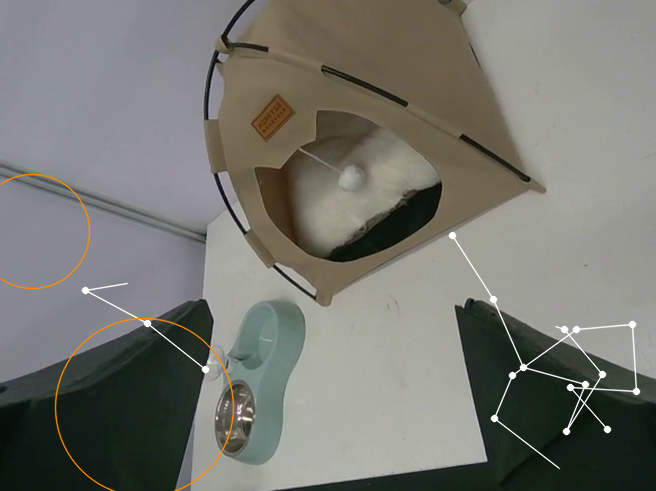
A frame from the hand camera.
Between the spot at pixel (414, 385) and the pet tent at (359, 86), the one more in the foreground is the pet tent at (359, 86).
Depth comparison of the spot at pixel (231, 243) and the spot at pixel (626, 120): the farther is the spot at pixel (231, 243).
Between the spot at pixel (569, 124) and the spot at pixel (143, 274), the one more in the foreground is the spot at pixel (569, 124).
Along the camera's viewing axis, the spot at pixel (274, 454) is 77 centimetres out.
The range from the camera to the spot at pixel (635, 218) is 46 centimetres.
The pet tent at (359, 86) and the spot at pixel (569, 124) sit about 28 centimetres from each other.
